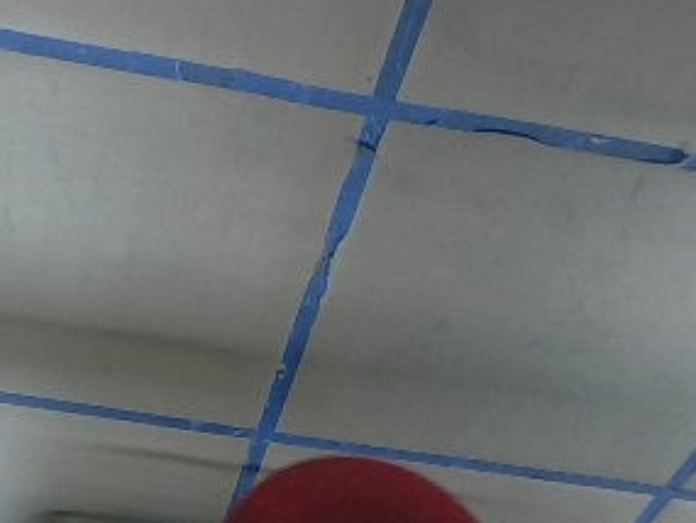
What's the camera's distance to the spot at [116, 277], in cm?

53.4 centimetres.

is the spot at [6, 458] further away than 200 centimetres from cam
(Y/N)

N.

Let me know the depth of the spot at [208, 177]. Use cm.

48.9 centimetres.

So how far is the spot at [142, 507] from the spot at [538, 138], in cm?

34.8 centimetres.

Find the real distance, not the image one, between the spot at [6, 458] and the spot at [208, 177]. Use cm.

25.4 centimetres.

Which is farther from the spot the photo was taken from, the spot at [142, 507] or the spot at [150, 184]?

The spot at [142, 507].

Estimate, in the real 3D scene, the distance from the spot at [116, 277] to the spot at [150, 184]. Use cm.

6.4 centimetres.

